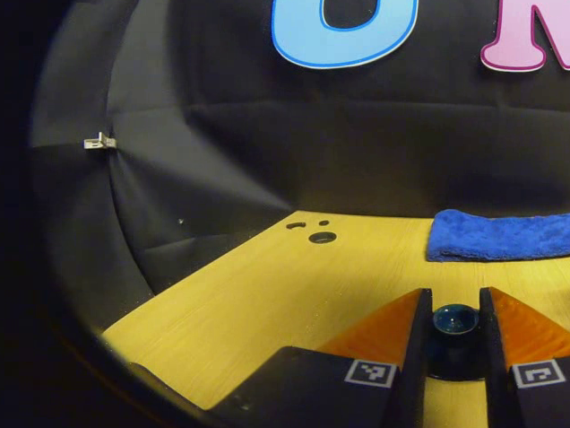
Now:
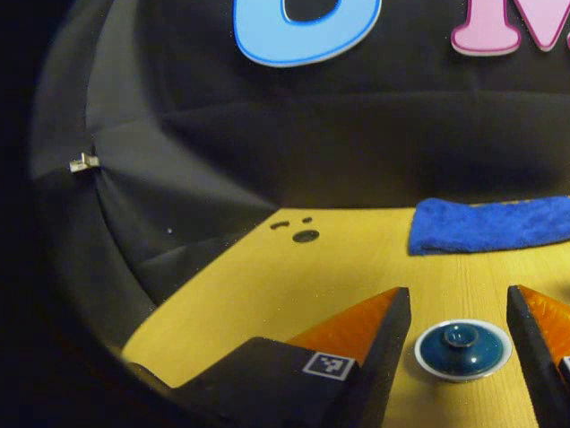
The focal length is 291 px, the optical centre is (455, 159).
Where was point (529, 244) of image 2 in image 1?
[545, 255]
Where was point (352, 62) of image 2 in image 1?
[385, 70]
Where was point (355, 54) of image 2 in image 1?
[389, 63]
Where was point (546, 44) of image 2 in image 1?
[569, 64]
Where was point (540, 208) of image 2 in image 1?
[556, 223]
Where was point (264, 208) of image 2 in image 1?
[281, 209]
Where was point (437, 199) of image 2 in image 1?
[456, 211]
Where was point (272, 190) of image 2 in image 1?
[290, 192]
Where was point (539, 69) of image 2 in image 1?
[562, 88]
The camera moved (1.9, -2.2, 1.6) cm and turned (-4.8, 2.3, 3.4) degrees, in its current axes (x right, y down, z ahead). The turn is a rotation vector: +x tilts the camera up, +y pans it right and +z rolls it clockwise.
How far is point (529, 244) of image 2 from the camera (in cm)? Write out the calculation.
In image 1: (545, 255)
Lens distortion: too large to triangulate
Depth ≈ 43.3 cm
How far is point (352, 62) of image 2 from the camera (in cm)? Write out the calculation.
In image 1: (385, 70)
Lens distortion: too large to triangulate
Depth ≈ 43.7 cm
